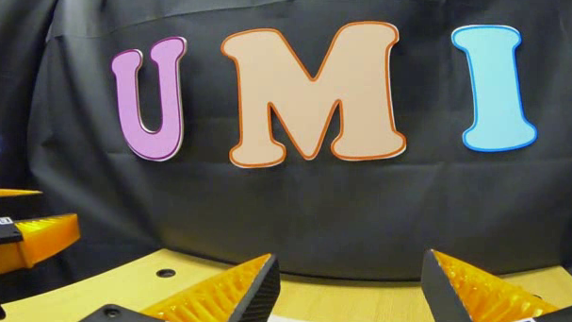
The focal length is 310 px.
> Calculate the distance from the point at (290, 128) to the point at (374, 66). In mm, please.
216 mm
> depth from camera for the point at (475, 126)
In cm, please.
48.0 cm
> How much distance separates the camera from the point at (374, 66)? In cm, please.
53.0 cm
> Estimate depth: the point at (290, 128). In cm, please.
60.0 cm
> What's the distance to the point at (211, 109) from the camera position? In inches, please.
25.6 in
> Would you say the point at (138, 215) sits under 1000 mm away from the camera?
yes
